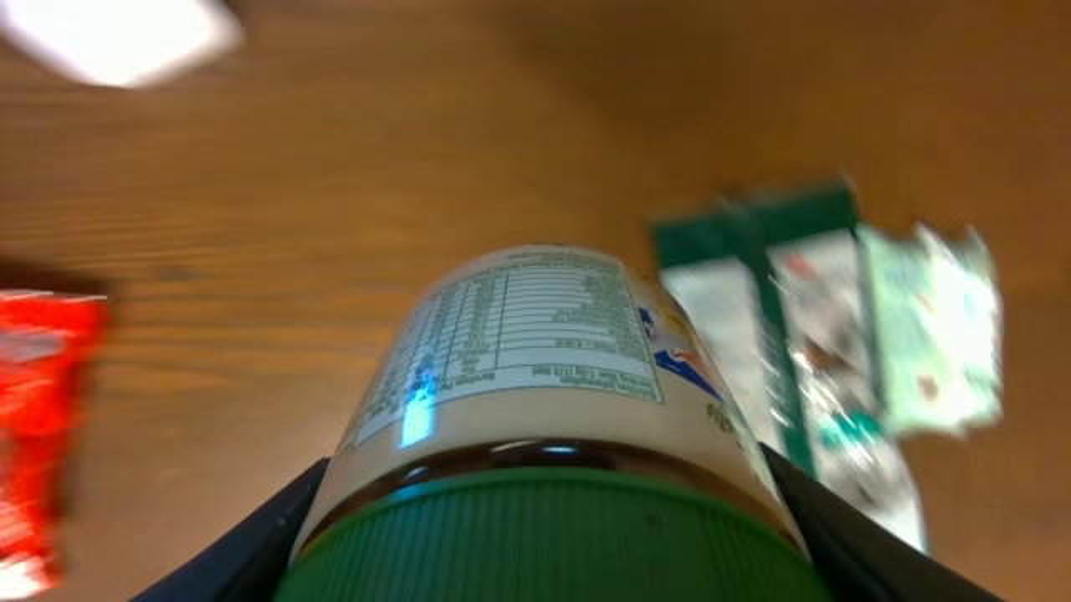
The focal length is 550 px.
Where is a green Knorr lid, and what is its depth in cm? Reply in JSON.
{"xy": [511, 534], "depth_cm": 5.0}
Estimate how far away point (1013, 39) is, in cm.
37.0
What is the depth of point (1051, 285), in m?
0.375
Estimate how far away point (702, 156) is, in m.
0.364
